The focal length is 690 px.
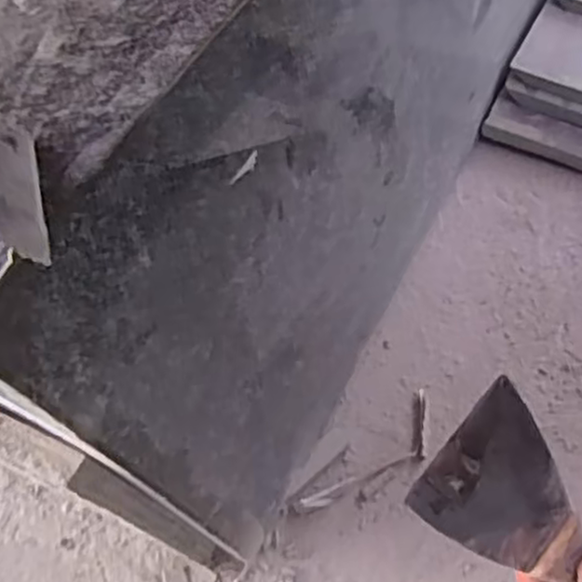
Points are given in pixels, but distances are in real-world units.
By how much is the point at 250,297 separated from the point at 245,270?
0.069ft

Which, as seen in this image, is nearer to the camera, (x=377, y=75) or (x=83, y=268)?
(x=83, y=268)

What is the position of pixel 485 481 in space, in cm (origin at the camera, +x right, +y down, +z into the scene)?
(8.7, 8.5, 29.9)

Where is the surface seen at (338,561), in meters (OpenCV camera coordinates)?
(0.042, 0.225, 0.578)

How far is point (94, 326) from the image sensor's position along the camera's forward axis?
0.948 feet

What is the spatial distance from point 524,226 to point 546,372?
0.565ft

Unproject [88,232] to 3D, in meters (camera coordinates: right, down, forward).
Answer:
(-0.073, -0.022, 0.266)

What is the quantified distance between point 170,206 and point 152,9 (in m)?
0.09

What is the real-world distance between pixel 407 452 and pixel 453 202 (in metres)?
0.29

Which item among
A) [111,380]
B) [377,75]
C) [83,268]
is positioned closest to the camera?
[83,268]

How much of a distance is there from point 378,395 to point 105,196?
1.407 ft

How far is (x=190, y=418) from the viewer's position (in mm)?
391

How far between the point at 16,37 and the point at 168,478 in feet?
0.77

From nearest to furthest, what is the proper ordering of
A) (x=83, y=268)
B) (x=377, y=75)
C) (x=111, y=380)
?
(x=83, y=268) < (x=111, y=380) < (x=377, y=75)

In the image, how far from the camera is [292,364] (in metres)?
0.50

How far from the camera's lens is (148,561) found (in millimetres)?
605

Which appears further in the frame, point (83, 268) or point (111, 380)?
point (111, 380)

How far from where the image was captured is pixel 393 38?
1.495 ft

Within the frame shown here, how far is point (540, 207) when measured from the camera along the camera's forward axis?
0.72 metres

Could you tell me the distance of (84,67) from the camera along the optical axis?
0.951 feet

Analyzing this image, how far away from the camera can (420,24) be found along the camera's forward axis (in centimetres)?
49.0

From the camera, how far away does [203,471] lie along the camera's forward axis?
1.412 ft
